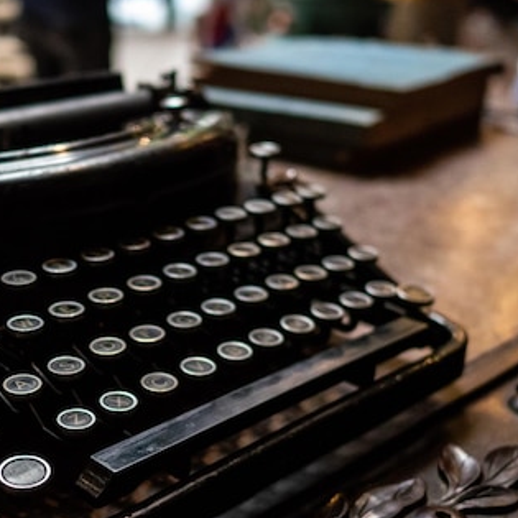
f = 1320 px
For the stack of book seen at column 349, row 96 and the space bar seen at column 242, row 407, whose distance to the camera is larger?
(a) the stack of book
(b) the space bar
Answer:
a
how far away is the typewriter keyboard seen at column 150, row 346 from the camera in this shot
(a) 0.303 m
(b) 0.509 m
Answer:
b
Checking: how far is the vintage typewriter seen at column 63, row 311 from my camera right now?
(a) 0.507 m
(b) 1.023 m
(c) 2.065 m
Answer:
a
